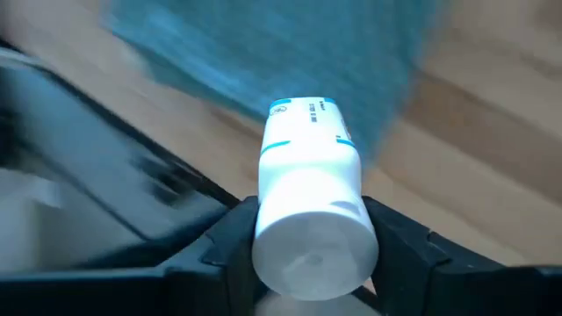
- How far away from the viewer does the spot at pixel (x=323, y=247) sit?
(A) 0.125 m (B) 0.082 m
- B
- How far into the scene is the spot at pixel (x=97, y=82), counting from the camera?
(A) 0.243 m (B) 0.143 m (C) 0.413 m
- C
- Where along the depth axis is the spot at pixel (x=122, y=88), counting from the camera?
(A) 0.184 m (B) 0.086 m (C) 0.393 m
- C
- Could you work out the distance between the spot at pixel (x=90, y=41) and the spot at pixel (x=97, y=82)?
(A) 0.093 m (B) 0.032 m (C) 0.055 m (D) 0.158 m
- C
